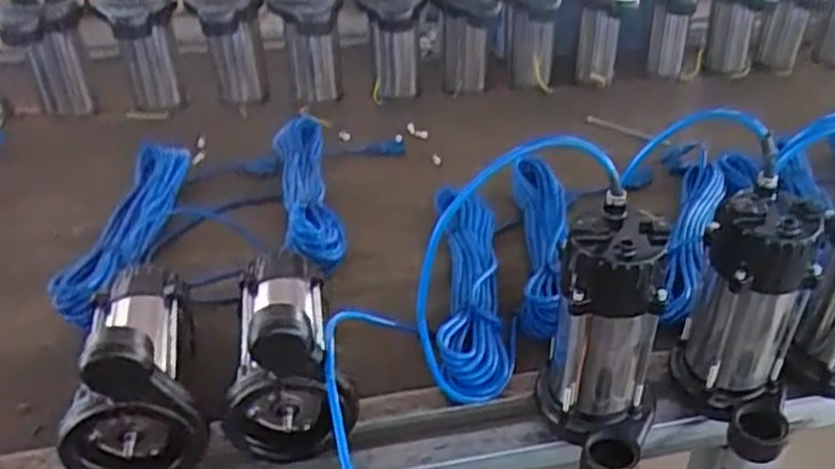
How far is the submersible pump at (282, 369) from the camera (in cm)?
78.1
